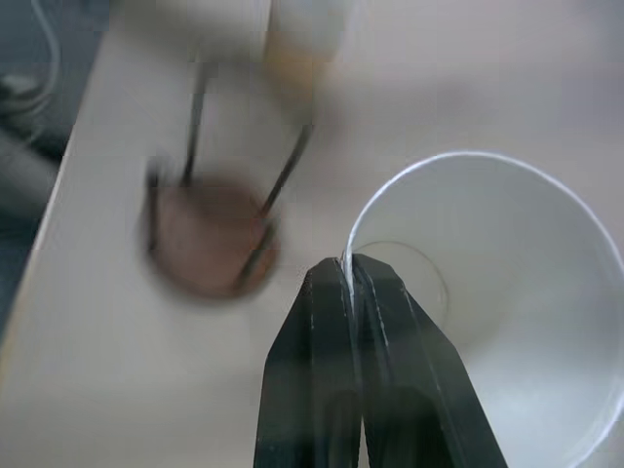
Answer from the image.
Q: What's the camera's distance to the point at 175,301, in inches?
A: I'd estimate 10.5 inches.
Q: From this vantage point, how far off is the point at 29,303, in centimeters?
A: The depth is 24.0 centimeters.
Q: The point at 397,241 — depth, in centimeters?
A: About 14.5 centimeters from the camera.
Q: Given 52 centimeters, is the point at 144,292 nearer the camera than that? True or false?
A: True.
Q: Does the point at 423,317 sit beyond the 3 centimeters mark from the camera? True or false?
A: True.
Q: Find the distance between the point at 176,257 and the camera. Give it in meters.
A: Its depth is about 0.277 meters.
